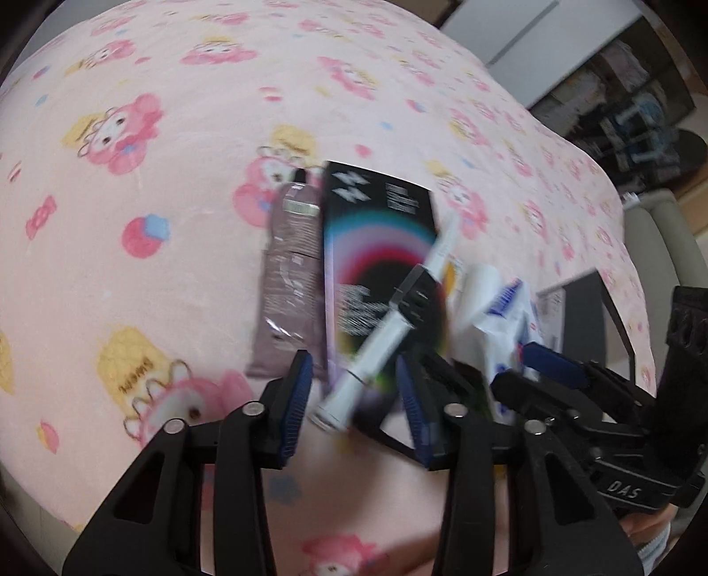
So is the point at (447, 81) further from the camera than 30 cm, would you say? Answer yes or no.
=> yes
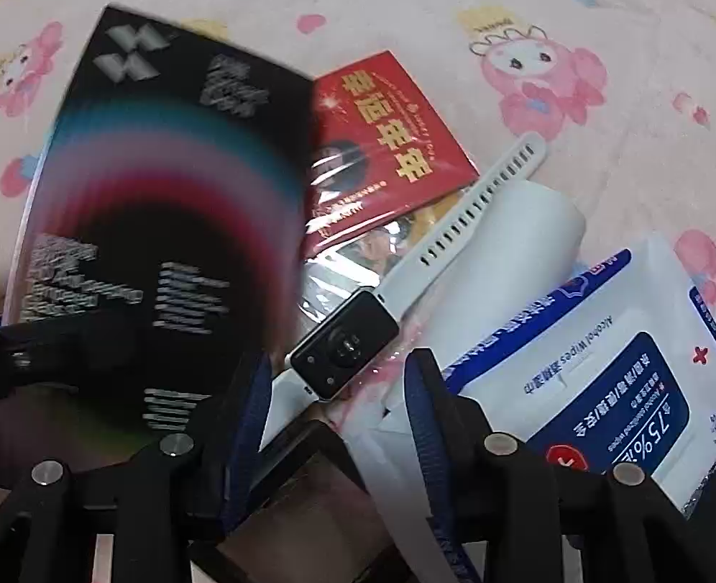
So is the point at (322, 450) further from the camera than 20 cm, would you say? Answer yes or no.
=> no
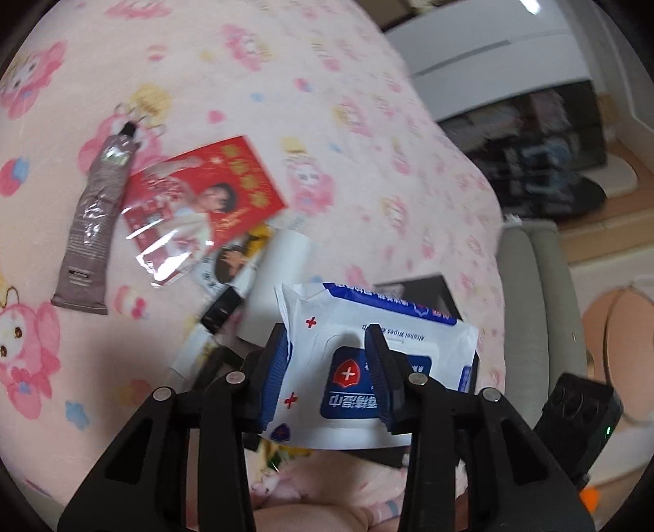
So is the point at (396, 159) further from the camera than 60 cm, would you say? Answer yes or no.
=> no
